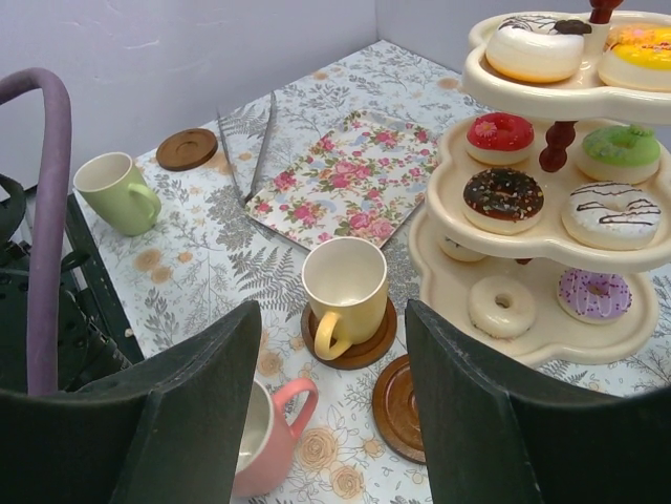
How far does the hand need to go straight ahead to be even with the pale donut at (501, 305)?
Approximately 170 mm.
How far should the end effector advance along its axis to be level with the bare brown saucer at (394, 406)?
Approximately 66 mm.
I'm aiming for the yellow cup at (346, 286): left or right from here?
Right.
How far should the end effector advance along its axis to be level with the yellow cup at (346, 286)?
Approximately 185 mm.
